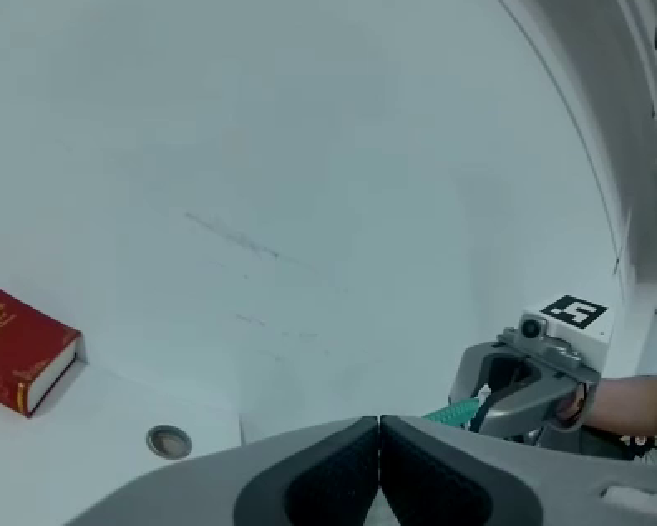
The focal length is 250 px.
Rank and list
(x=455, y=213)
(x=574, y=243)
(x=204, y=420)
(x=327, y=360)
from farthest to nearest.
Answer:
(x=574, y=243), (x=455, y=213), (x=327, y=360), (x=204, y=420)

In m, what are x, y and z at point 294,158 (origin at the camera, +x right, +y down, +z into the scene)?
(-0.062, -0.181, 0.431)

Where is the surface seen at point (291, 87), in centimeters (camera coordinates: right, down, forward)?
(-7.6, -31.2, 41.2)

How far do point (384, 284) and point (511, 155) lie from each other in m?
0.57

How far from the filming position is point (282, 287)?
1.482 ft

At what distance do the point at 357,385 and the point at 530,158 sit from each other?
86.5 centimetres

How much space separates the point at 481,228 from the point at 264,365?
0.62 meters

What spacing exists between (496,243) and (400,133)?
16.23 inches

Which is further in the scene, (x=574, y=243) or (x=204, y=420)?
(x=574, y=243)

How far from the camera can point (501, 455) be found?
0.05 metres

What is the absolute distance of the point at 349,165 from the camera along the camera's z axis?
46.1 cm

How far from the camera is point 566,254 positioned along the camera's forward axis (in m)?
0.78

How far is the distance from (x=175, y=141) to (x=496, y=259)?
2.602 feet

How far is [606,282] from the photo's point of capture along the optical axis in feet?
3.46

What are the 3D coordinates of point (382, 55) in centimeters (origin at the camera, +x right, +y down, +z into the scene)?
(9.3, -44.3, 44.9)

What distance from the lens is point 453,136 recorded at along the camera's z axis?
0.52 metres

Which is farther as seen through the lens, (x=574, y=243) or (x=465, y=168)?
(x=574, y=243)

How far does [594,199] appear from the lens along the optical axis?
0.84 meters

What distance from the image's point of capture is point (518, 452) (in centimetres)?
4.6

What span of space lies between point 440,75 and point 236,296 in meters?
0.66

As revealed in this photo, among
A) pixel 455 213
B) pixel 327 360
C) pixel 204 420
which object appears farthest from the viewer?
pixel 455 213

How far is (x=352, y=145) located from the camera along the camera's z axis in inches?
18.03

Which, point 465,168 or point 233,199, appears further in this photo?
point 465,168
